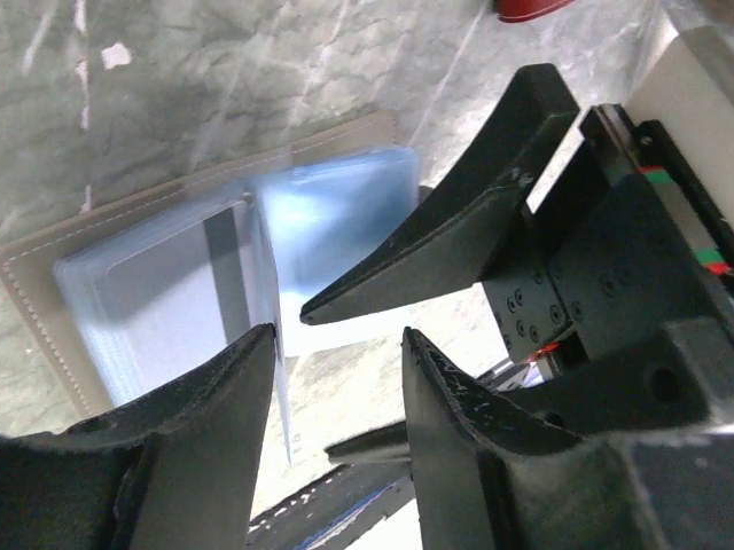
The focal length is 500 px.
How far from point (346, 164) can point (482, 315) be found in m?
0.266

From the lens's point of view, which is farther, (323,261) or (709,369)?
(323,261)

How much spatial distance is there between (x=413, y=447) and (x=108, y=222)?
11.3 centimetres

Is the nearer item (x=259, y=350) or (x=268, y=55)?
(x=259, y=350)

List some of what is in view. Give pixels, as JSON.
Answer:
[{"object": "red wallet", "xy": [526, 6]}]

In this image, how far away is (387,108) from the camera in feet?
0.718

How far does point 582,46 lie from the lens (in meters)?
0.326

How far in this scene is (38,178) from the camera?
13.2 centimetres

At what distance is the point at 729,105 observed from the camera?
10.9 cm

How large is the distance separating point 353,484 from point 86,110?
331 mm

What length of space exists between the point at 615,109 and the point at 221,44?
118 millimetres

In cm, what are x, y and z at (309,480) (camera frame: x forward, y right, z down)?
(32.9, -3.9, 13.8)

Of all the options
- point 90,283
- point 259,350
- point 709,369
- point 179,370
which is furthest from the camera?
point 179,370

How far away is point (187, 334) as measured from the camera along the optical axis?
0.194m

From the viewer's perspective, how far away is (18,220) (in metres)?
0.133

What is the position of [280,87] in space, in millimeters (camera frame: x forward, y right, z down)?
(174, -31, -66)

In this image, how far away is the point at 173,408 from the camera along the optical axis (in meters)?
0.084

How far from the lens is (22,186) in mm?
130
